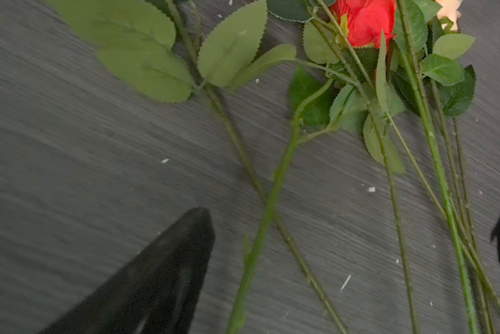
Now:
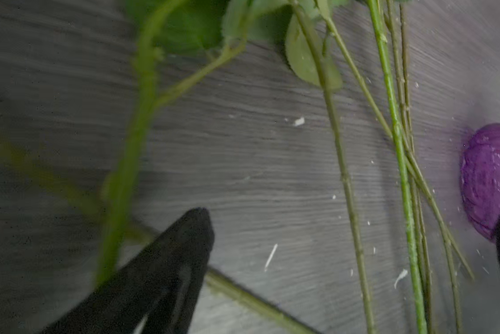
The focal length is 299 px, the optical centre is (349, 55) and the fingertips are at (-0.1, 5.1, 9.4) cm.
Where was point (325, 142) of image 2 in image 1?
[390, 211]
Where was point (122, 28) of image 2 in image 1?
[286, 114]
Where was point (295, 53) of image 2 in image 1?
[370, 141]
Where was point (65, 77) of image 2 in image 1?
[263, 131]
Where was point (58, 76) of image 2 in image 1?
[260, 130]
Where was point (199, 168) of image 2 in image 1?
[309, 197]
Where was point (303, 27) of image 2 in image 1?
[374, 123]
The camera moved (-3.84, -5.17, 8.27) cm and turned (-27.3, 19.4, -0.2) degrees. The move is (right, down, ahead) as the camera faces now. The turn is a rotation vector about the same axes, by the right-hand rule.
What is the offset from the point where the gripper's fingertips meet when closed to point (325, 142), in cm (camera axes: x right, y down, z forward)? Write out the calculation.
Same point in image 1: (390, 211)
Lens distortion: small, but non-square pixels can throw off triangulation
Depth by eye: about 16.9 cm
Right of the camera: about -1.3 cm
Down from the camera: about 4.6 cm
From the fingertips = (right, down, depth) - fingertips = (-1.3, 4.6, 16.9) - (-0.1, 5.1, 9.4) = (-1.2, -0.5, 7.5) cm
Between the fingers? no
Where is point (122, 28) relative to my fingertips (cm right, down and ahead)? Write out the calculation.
Same point in image 1: (286, 114)
Lens distortion: small, but non-square pixels can throw off triangulation
Depth by eye: about 10.5 cm
Right of the camera = (x - centre x) * depth / focal length = (122 - 349) * 10.5 / 299 = -8.0 cm
Down from the camera = (y - centre y) * depth / focal length = (28 - 55) * 10.5 / 299 = -0.9 cm
From the fingertips = (right, down, depth) - fingertips = (-8.0, -0.9, 10.5) - (-0.1, 5.1, 9.4) = (-7.9, -6.0, 1.1) cm
Between the fingers? no
